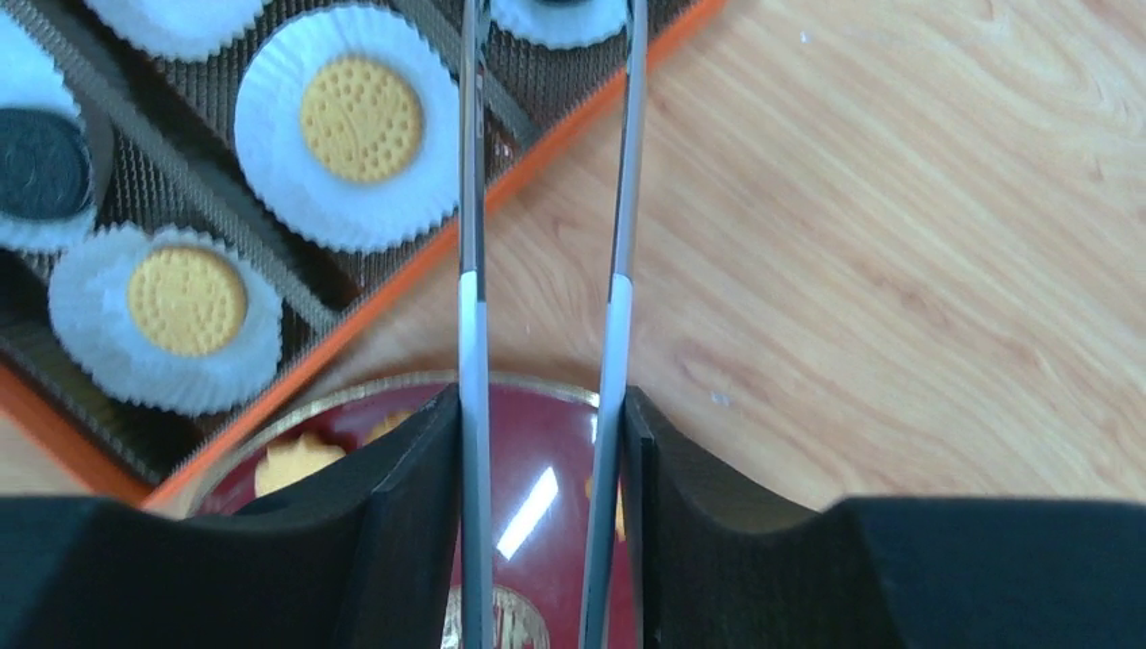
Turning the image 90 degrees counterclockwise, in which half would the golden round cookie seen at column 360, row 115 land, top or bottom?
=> bottom
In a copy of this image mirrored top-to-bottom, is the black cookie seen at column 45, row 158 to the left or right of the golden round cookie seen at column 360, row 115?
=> left
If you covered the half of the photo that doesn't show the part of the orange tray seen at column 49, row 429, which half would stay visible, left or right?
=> left
